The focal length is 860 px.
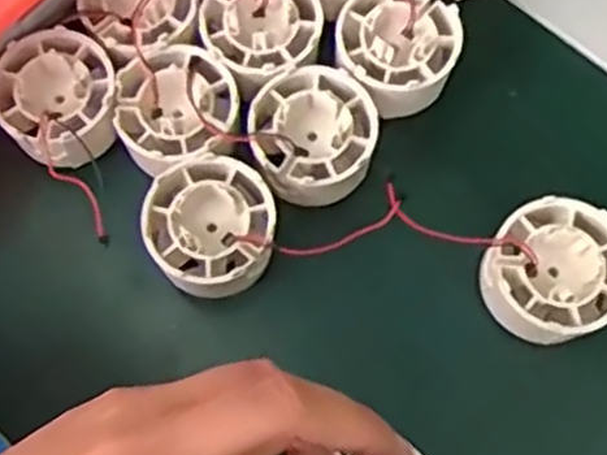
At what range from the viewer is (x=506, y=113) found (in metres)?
0.395

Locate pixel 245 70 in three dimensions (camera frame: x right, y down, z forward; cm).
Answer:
(-2.5, -6.6, 35.9)

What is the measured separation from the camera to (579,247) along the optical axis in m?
0.344

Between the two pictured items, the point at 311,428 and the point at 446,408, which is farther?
the point at 446,408

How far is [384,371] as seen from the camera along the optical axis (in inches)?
14.98

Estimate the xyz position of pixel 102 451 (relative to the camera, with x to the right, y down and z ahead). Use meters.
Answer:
(-0.052, 0.057, 0.221)

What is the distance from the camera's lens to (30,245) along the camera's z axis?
38.3cm

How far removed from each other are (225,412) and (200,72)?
0.179 meters

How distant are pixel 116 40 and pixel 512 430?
0.782 feet

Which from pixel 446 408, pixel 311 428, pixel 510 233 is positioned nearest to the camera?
pixel 311 428

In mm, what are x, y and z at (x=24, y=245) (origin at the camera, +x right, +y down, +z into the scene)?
(-127, 8, 383)

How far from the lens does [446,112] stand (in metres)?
0.403

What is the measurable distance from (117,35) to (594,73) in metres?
0.214

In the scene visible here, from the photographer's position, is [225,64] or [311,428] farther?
[225,64]

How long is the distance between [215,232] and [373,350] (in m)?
0.089

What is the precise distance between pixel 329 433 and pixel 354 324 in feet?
0.486

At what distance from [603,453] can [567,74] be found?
16.7 cm

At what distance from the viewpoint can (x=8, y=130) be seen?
1.146 ft

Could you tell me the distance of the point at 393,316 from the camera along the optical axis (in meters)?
0.374

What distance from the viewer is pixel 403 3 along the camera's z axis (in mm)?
368

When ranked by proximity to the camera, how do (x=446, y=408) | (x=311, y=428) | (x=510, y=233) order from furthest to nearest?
(x=446, y=408)
(x=510, y=233)
(x=311, y=428)

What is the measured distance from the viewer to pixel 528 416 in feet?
1.244
